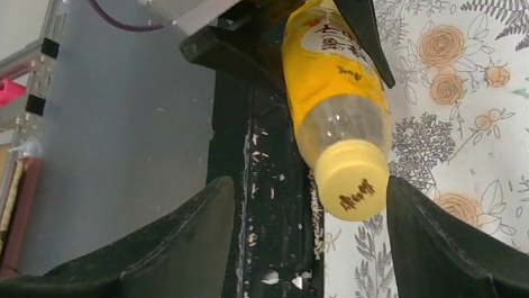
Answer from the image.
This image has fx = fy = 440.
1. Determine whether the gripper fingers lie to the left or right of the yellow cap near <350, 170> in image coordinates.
Left.
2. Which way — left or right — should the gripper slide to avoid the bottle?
Left.
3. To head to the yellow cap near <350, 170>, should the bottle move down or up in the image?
Down.
